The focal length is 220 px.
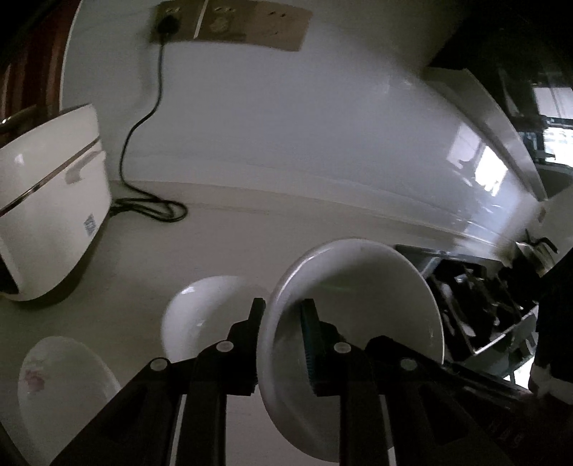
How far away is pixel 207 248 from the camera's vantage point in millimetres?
317

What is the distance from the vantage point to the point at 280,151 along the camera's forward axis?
0.36 metres

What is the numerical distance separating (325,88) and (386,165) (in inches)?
8.06

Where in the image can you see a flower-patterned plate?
[57,387]

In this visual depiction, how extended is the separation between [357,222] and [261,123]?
0.30m

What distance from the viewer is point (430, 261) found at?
43.6 cm

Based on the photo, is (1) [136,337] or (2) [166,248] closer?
(1) [136,337]

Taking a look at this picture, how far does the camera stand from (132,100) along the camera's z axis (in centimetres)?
24.7

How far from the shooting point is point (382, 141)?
369 mm

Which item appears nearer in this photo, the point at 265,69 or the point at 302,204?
the point at 265,69

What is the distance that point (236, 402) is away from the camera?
17.0 cm

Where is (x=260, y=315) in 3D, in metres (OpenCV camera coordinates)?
(-0.011, 0.034, 0.103)

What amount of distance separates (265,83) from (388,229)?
0.42 m

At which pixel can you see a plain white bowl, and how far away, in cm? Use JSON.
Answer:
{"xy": [358, 305], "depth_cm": 14.5}

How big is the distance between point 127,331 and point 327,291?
21.9 cm

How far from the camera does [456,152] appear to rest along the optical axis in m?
0.39

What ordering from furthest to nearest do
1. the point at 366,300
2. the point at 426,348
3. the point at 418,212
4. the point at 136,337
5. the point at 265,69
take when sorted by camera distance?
the point at 418,212, the point at 265,69, the point at 136,337, the point at 366,300, the point at 426,348

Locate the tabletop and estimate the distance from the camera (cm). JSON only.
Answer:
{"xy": [287, 229], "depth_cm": 39.8}

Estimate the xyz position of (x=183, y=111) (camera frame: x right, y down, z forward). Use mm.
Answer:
(-161, -215, 287)

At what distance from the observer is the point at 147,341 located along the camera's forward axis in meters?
0.19
